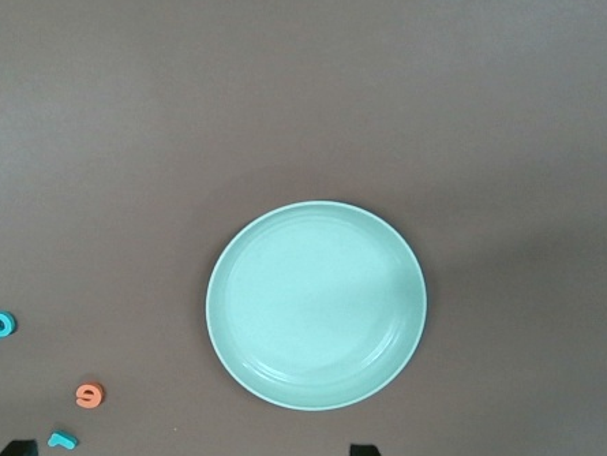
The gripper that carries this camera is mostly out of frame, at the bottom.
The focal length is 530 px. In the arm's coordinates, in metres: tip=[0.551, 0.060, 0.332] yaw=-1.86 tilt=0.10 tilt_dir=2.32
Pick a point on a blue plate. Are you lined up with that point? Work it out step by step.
Blue plate: pixel (317, 301)
Going straight down, the gripper lands at: (235, 257)
Offset right in the image ≈ 0.077 m
Offset up in the image ≈ -0.044 m
Image right, in the arm's axes = (cos(yaw), sin(yaw)) = (cos(-1.86), sin(-1.86)) = (-0.285, -0.958)
Image up, in the arm's axes = (-sin(yaw), cos(yaw)) = (0.958, -0.285)
Move = offset right · image right + offset up · image up = 0.077 · (-0.285, -0.958) + (-0.044) · (0.958, -0.285) = (-0.064, -0.061) m
Target = tip + move = (0.551, 0.060) + (-0.064, -0.061) = (0.487, -0.001) m
Length of the move = √((-0.064)² + (-0.061)²) = 0.088 m
Lined up (within 0.02 m)? 0.088 ≥ 0.02, so no
